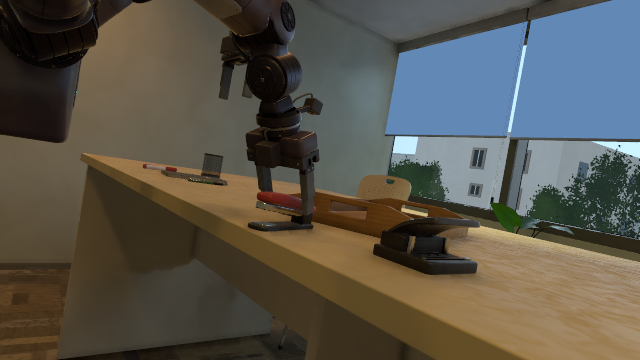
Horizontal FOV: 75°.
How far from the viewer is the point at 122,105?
3.328 metres

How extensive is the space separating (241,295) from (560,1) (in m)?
3.337

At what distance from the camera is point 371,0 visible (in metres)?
4.020

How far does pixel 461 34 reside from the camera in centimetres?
422.7

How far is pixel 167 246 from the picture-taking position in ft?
7.193

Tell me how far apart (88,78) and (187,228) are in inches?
68.34

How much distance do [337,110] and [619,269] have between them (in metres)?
3.873

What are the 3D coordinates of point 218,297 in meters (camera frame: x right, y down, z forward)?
(-0.589, 0.682, 2.409)

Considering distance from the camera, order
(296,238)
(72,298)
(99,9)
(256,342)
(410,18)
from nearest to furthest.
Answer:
(296,238)
(99,9)
(72,298)
(256,342)
(410,18)

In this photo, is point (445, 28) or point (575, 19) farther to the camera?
point (445, 28)

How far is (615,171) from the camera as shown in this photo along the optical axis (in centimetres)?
1884.6

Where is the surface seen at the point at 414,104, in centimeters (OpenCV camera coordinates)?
(108.5, -86.7, 476.1)

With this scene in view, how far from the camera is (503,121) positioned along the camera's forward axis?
3708 mm

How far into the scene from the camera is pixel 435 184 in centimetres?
2366.9

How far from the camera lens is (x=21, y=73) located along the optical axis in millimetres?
642

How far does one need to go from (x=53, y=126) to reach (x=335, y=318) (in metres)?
0.677

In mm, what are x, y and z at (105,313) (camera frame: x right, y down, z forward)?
(-1058, 659, 2047)

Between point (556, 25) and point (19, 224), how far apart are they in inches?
174.56

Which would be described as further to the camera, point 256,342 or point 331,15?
point 331,15

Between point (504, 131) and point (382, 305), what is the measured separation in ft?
12.094

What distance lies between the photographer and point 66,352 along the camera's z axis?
6.439ft

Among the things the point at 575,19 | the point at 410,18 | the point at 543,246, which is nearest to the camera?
the point at 543,246
